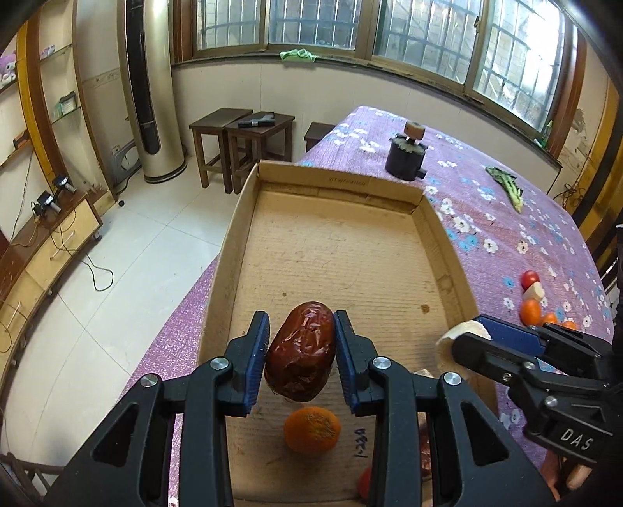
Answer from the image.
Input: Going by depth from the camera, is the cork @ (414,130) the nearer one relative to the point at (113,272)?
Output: Yes.
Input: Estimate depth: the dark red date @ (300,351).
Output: 3.8 inches.
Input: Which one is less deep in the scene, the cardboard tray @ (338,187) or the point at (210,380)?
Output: The point at (210,380).
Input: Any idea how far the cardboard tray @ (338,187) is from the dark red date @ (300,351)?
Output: 8.2 inches.
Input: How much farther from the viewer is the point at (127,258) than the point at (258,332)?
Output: 40.1 inches.
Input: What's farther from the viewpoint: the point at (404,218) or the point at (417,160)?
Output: The point at (417,160).
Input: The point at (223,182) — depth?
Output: 62.7 inches.
